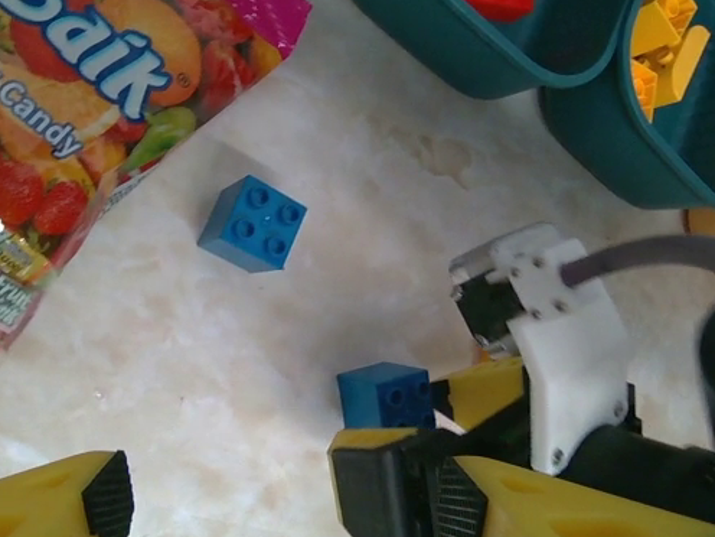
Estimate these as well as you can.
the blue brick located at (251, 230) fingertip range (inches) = 6.4
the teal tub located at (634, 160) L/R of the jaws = right
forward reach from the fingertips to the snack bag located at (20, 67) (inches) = 5.5
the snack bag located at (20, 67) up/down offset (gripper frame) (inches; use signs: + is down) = -2.0
